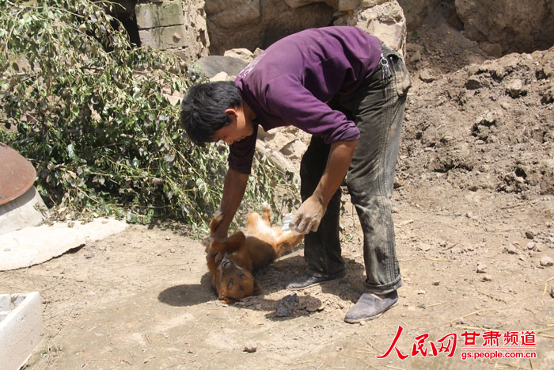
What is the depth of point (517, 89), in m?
5.582
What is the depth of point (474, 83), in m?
5.967
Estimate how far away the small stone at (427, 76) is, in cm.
757.8
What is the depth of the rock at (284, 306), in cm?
329.6
